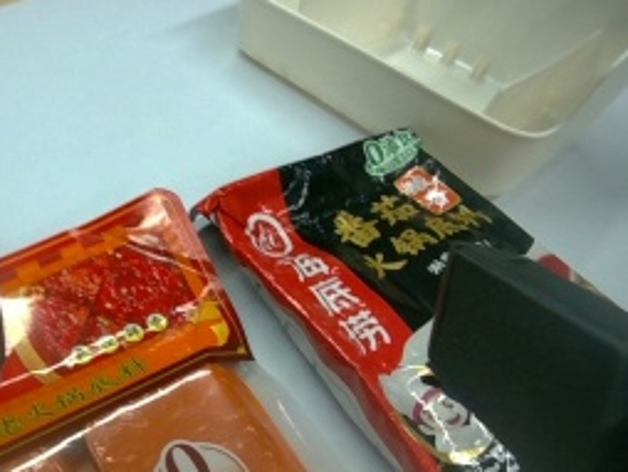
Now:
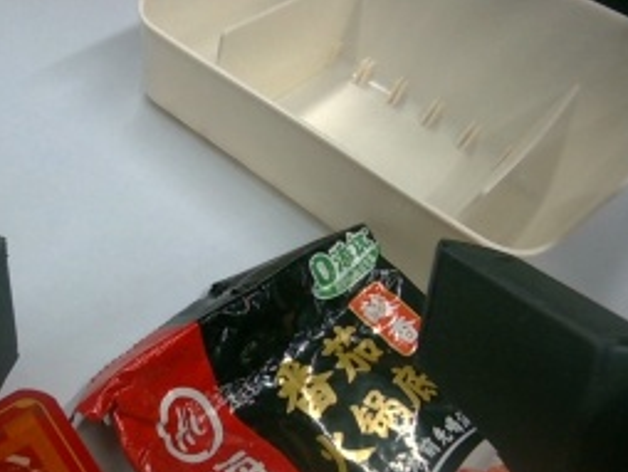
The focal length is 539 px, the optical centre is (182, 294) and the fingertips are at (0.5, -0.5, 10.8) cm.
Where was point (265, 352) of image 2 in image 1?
[327, 202]
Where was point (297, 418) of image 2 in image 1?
[349, 245]
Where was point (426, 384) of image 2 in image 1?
[451, 226]
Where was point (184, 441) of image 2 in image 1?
[263, 245]
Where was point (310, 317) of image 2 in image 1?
[362, 186]
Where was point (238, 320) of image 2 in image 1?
[307, 176]
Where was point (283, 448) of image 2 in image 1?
[336, 256]
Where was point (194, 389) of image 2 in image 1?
[271, 217]
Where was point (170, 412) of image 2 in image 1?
[255, 225]
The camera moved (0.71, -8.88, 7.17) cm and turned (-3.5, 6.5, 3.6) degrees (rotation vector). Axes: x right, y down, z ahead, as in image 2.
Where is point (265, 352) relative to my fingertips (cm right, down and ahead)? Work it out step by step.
In image 1: (327, 202)
Lens distortion: small
Without the rotation = (327, 202) rotated by (3.5, -6.5, -3.6) degrees = (258, 163)
Parallax in y = 163 − 352 = -189 px
Pixels from centre = 163 − 294 = -131 px
Depth = (focal length × move down − pixels from centre × move ahead) ÷ parallax = (539 × (-8.88) − (-131) × 7.17) ÷ (-189) = (-4786.32 − (-939.27)) ÷ (-189) = -3847.05 ÷ (-189) = 20.4 cm
Right of the camera = (x − centre x) × depth ÷ focal length = (265 − 182) × 20.4 ÷ 539 = 3.1 cm
Down from the camera = (y − centre y) × depth ÷ focal length = (352 − 294) × 20.4 ÷ 539 = 2.2 cm
From the fingertips = (right, down, depth) − fingertips = (3.1, 2.2, 20.4) − (0.5, -0.5, 10.8) = (2.6, 2.7, 9.6) cm
Between the fingers? no
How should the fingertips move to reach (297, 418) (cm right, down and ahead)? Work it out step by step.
In image 1: (349, 245)
Lens distortion: small
Without the rotation = (349, 245) rotated by (3.5, -6.5, -3.6) degrees = (281, 205)
Parallax in y = 205 − 418 = -213 px
Pixels from centre = 205 − 294 = -89 px
Depth = (focal length × move down − pixels from centre × move ahead) ÷ parallax = (539 × (-8.88) − (-89) × 7.17) ÷ (-213) = (-4786.32 − (-638.13)) ÷ (-213) = -4148.19 ÷ (-213) = 19.5 cm
Right of the camera = (x − centre x) × depth ÷ focal length = (297 − 182) × 19.5 ÷ 539 = 4.2 cm
Down from the camera = (y − centre y) × depth ÷ focal length = (418 − 294) × 19.5 ÷ 539 = 4.5 cm
From the fingertips = (right, down, depth) − fingertips = (4.2, 4.5, 19.5) − (0.5, -0.5, 10.8) = (3.7, 5.0, 8.7) cm
Between the fingers? no
